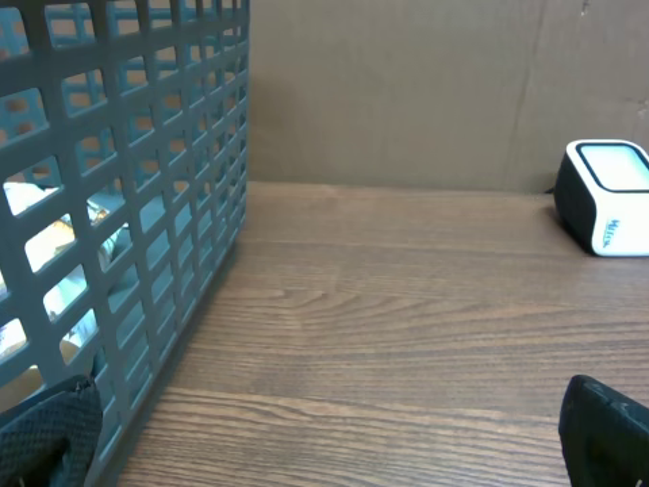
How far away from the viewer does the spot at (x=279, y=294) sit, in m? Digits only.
0.404
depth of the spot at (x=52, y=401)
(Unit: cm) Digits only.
8.0
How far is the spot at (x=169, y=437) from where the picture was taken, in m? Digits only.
0.275
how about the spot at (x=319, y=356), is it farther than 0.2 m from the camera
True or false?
True
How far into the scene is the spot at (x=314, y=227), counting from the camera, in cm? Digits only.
51.2
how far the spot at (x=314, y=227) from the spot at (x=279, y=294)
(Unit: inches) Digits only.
5.1
